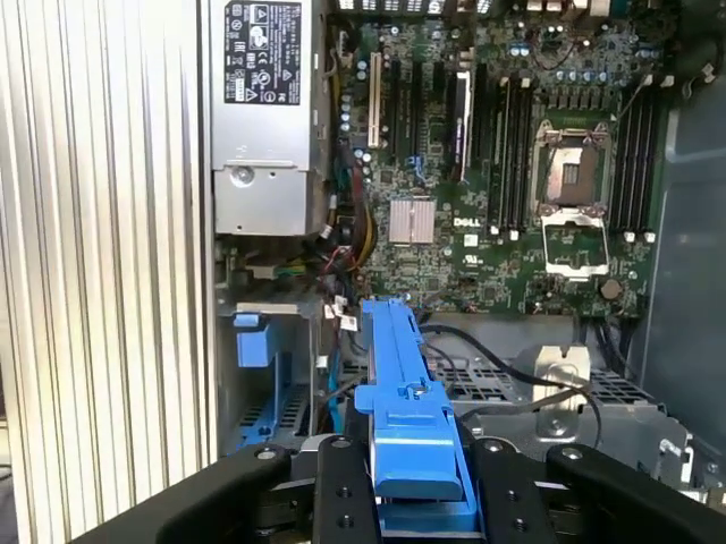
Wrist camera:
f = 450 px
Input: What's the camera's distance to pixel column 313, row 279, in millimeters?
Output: 418 mm.
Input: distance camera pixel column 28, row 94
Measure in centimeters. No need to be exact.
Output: 48 cm.
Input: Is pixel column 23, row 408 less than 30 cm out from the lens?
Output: Nope.
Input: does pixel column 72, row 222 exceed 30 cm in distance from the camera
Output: Yep.
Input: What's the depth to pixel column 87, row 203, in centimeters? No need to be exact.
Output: 48 cm.
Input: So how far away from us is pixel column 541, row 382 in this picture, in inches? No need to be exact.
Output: 15 in.
